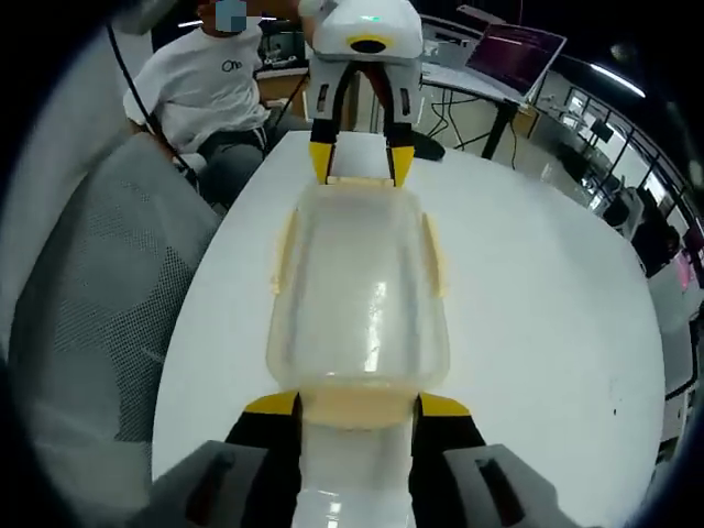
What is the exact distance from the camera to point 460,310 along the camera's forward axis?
0.680 feet

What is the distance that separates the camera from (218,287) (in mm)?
207

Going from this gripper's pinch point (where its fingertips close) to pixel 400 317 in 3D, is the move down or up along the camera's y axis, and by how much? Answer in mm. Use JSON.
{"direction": "up", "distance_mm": 32}

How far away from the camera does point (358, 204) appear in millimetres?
188

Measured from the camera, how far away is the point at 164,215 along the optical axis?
19.1 cm

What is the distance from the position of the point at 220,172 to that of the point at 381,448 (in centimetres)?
80.3

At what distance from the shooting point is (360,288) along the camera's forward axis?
15.1 cm

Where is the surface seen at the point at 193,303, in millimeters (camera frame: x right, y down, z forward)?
(-163, 23, 196)

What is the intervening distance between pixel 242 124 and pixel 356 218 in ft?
2.57

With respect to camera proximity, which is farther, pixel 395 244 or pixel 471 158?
pixel 471 158

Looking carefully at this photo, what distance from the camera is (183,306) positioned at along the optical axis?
0.19 m

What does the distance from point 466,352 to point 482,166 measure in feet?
1.21

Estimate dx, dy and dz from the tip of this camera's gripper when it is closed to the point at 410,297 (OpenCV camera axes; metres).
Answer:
(0.026, -0.044, 0.020)

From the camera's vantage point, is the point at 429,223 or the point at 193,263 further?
the point at 193,263

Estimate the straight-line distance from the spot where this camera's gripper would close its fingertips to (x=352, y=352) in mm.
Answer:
18

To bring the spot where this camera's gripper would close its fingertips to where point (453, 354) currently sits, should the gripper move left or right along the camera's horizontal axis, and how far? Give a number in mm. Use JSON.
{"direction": "right", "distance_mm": 78}

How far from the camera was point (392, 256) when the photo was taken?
0.16 metres

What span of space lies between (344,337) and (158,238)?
23.2 centimetres

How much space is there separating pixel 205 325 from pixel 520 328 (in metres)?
0.32

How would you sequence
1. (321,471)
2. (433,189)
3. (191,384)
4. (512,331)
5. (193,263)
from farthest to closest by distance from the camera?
(433,189), (193,263), (512,331), (191,384), (321,471)

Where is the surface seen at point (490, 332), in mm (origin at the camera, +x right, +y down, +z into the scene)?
(135, 52, 196)

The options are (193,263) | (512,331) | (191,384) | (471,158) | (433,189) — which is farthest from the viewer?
(471,158)

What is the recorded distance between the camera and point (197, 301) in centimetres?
19.7

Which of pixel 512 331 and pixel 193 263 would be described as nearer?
pixel 512 331

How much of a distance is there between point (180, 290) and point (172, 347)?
72 mm

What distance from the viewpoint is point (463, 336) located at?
0.638ft

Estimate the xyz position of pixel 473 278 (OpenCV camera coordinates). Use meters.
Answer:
(0.130, -0.001, 0.227)
